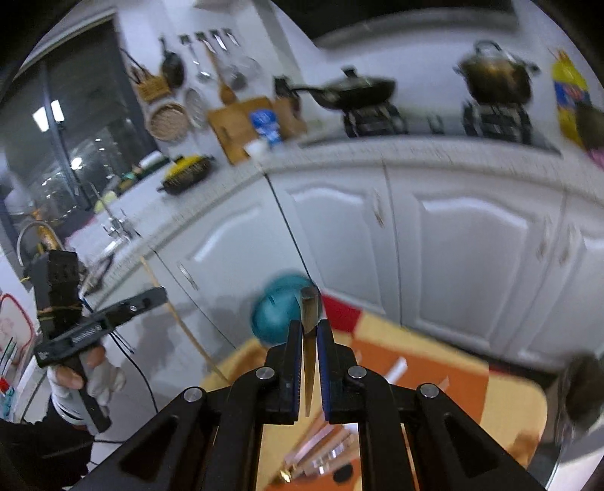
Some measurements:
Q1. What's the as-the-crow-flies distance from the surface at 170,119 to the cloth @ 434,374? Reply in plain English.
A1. Estimated: 1.40 meters.

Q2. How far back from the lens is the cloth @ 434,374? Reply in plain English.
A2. Around 0.30 meters.

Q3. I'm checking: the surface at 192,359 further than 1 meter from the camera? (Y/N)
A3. N

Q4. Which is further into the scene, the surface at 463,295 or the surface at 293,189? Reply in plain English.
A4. I'd go with the surface at 293,189.

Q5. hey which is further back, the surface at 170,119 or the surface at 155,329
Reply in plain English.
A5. Probably the surface at 170,119.

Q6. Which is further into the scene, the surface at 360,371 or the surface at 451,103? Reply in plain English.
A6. Farther: the surface at 451,103

